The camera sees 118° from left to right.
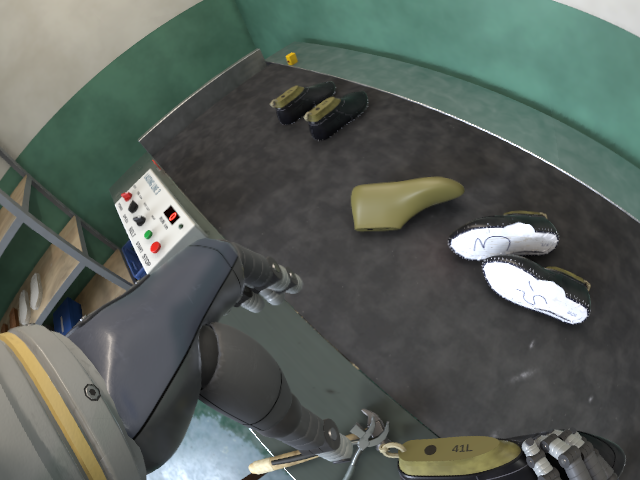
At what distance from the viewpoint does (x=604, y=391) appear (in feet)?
1.113

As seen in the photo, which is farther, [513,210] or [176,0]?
[176,0]

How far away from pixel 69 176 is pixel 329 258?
1.585m

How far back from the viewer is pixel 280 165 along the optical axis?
81.3 cm

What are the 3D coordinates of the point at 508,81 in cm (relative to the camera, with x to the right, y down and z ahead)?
(59.6, -50.1, 76.5)

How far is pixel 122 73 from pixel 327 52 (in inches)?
42.05

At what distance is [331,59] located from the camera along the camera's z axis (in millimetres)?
1067

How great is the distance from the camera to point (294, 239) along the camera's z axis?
678mm

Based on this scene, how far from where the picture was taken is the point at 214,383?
0.280 ft

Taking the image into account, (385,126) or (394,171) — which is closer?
(394,171)

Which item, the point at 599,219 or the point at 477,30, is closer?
the point at 599,219

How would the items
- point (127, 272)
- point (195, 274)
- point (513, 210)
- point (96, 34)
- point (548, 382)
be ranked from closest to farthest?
point (195, 274) → point (548, 382) → point (513, 210) → point (96, 34) → point (127, 272)

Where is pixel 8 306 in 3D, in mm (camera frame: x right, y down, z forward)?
(-1999, 427, 1235)

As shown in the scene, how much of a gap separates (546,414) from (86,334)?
0.600 meters

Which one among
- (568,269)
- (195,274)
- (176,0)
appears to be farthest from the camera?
(176,0)

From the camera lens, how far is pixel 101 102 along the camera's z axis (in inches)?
48.20

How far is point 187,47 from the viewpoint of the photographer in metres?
1.390

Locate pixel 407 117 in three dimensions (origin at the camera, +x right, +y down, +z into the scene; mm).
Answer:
(242, -339, 789)

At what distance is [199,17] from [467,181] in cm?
164.0

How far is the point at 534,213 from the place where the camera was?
1.722 feet

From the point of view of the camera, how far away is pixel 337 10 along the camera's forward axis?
3.376 feet

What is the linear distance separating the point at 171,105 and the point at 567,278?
190.2 centimetres

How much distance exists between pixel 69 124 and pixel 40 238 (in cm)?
69.0
